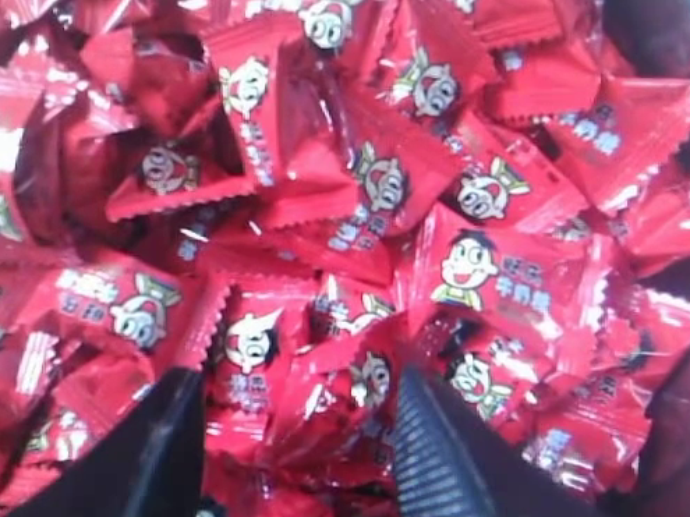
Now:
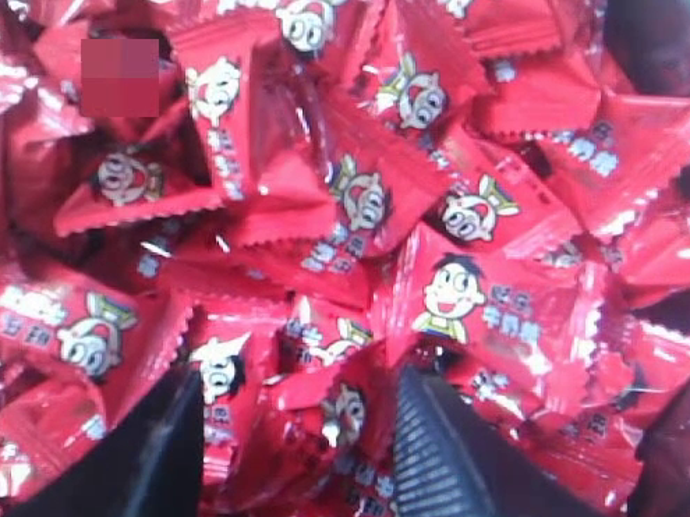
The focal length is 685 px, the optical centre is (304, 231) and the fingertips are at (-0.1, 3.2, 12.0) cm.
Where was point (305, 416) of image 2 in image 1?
[335, 380]
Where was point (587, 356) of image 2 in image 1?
[595, 321]
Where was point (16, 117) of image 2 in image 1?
[69, 117]
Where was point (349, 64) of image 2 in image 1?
[367, 59]
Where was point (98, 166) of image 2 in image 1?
[142, 159]
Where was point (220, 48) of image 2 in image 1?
[249, 48]
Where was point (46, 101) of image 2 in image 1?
[95, 101]
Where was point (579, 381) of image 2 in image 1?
[588, 345]
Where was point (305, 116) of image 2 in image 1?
[328, 107]
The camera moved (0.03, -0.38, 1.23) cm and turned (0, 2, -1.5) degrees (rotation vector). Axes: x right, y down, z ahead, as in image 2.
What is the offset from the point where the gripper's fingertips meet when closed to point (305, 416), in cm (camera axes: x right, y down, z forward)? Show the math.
In image 1: (335, 380)
Lens distortion: small
With the camera's turn undone = (335, 380) rotated by (0, -2, 1.5) degrees = (307, 380)
Disparity in y = 380 - 416 = -36 px
Pixels from centre = 380 - 231 = 149 px
Depth = (focal length * move down - pixels from centre * move ahead) / disparity = (685 * (-0.38) - 149 * 1.23) / (-36) = (-260.3 - 183.27) / (-36) = -443.57 / (-36) = 12.3 cm
Right of the camera = (x - centre x) * depth / focal length = (305 - 304) * 12.3 / 685 = 0.0 cm
Down from the camera = (y - centre y) * depth / focal length = (416 - 231) * 12.3 / 685 = 3.3 cm
Offset = (right, down, depth) - fingertips = (0.0, 3.3, 12.3) - (-0.1, 3.2, 12.0) = (0.1, 0.1, 0.3) cm
Is that point where the fingertips would close? yes
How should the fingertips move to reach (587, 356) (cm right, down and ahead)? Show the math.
In image 1: (595, 321)
Lens distortion: small
With the camera's turn undone = (595, 321) rotated by (0, -2, 1.5) degrees = (565, 327)
Disparity in y = 327 - 356 = -29 px
Pixels from centre = 327 - 231 = 96 px
Depth = (focal length * move down - pixels from centre * move ahead) / disparity = (685 * (-0.38) - 96 * 1.23) / (-29) = (-260.3 - 118.08) / (-29) = -378.38 / (-29) = 13.0 cm
Right of the camera = (x - centre x) * depth / focal length = (587 - 304) * 13.0 / 685 = 5.4 cm
Down from the camera = (y - centre y) * depth / focal length = (356 - 231) * 13.0 / 685 = 2.4 cm
Offset = (right, down, depth) - fingertips = (5.4, 2.4, 13.0) - (-0.1, 3.2, 12.0) = (5.5, -0.8, 1.0) cm
Is that point where the fingertips would close? no
